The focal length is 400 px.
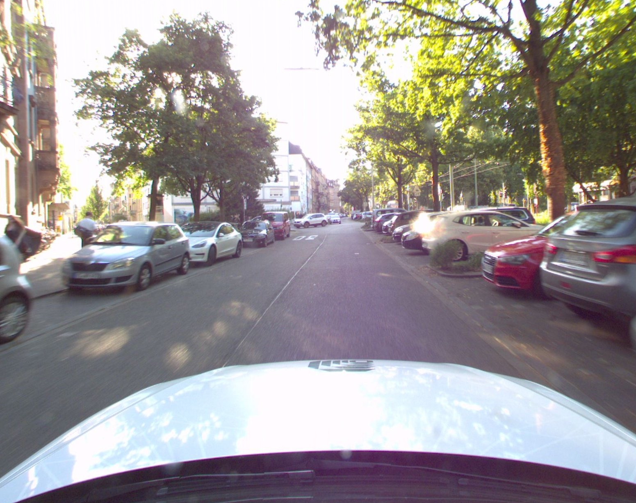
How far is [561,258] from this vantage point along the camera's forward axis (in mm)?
4758

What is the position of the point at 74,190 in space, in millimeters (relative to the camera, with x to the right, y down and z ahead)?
(-27763, -7056, 46523)

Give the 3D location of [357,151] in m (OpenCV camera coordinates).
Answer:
(3.35, -8.28, 32.32)

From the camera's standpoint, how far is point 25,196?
19.6m

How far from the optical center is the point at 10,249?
5.50 meters

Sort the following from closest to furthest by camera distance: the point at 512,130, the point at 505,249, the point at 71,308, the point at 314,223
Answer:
the point at 505,249
the point at 71,308
the point at 512,130
the point at 314,223

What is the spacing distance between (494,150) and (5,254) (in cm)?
2063

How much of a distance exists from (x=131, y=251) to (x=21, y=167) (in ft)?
49.7

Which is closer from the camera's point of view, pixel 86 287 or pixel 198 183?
pixel 86 287

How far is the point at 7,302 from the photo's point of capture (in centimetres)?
537

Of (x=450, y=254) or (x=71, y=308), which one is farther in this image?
(x=450, y=254)

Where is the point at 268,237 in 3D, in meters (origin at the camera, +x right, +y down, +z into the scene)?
(-2.72, -0.83, 22.84)

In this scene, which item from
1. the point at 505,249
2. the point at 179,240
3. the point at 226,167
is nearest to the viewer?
the point at 505,249

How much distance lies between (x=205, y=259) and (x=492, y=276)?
30.0ft

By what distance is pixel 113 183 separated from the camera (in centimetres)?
2957

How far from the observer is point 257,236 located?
856 inches

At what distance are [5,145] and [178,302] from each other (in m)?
13.6

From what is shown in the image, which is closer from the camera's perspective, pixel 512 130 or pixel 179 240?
pixel 179 240

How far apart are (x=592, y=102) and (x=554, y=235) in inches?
466

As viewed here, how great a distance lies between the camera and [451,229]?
1136 cm

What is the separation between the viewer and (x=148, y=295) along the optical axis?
8.36 meters

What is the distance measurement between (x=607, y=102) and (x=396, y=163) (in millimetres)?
20290

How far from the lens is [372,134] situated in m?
18.3
